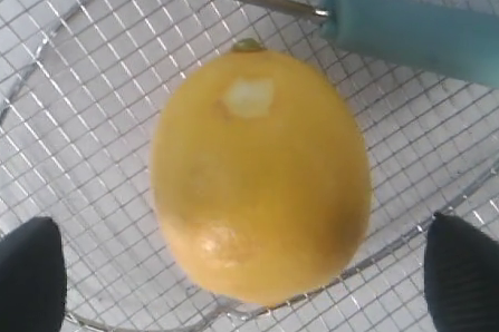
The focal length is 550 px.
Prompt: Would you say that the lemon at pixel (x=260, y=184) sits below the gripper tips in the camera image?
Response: No.

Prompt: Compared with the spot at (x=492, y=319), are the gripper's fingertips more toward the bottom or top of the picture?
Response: The gripper's fingertips are closer to the top edge than the spot at (x=492, y=319).

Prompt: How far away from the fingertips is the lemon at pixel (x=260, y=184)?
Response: It's 0.6 in.

